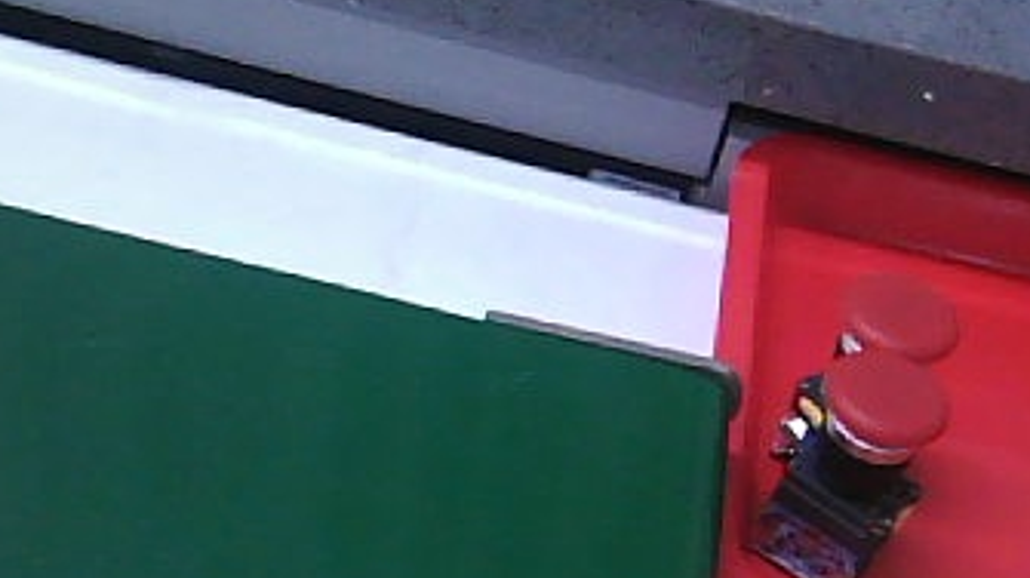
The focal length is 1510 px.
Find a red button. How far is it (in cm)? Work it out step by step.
Location: (893, 315)
Edge pixels: (843, 318), (954, 318)
Apparent size = 954 - 843 = 111 px
Real size ≈ 3.6 cm
Distance from the camera = focal length · real size / apparent size = 1510 · 3.6 / 111 = 49.0 cm
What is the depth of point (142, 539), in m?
0.37
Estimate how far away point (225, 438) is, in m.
0.40
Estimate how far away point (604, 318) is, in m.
0.56
